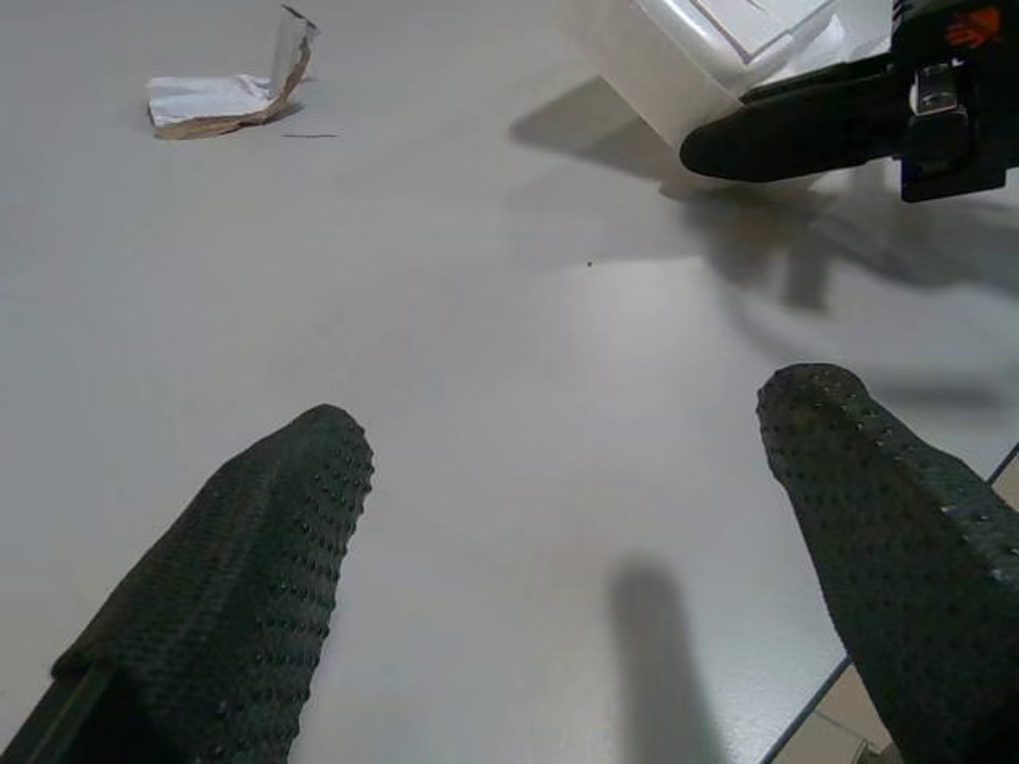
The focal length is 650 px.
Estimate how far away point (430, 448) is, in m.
0.160
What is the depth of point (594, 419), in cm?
16.7
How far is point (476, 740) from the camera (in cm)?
11.9
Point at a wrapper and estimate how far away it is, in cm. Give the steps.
Pixel: (225, 96)
Endpoints: (153, 131), (313, 42)
Apparent span = √((313 - 153)² + (131 - 42)²) = 183 px
Real span ≈ 7.7 cm
Distance = focal length × real span / apparent span = 650 × 7.7 / 183 = 27.3 cm
